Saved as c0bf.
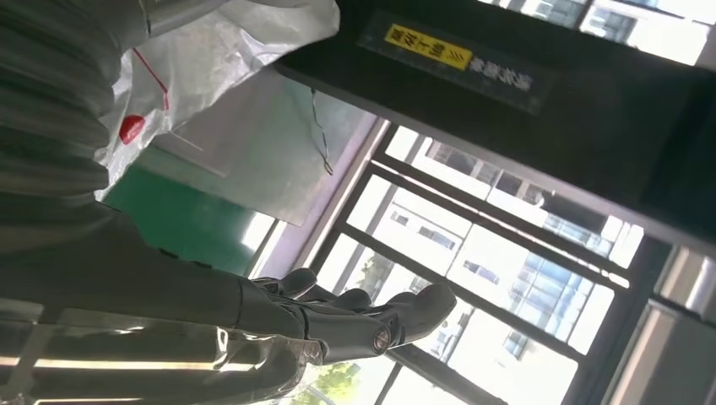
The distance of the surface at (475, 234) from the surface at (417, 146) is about 2.5 ft.
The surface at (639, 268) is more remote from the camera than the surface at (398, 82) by 5.5 ft.
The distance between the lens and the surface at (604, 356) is 6.4 ft.
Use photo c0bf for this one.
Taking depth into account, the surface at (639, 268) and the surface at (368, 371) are 5.5 ft apart.
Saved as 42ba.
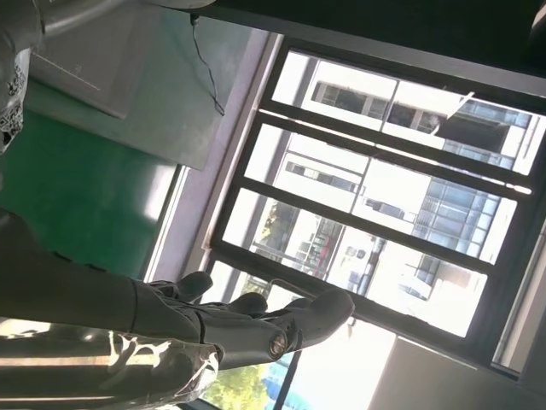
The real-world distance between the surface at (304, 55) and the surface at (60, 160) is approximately 8.1 ft.
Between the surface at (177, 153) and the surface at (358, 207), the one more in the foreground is the surface at (177, 153).
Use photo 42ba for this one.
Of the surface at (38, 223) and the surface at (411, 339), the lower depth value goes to the surface at (38, 223).
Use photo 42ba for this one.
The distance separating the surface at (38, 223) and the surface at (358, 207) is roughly 7.0 ft.
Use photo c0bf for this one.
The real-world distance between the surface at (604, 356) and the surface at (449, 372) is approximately 2.7 ft.
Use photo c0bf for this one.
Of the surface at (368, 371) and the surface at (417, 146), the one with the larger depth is the surface at (417, 146).
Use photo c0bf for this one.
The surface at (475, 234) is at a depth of 7.8 ft.
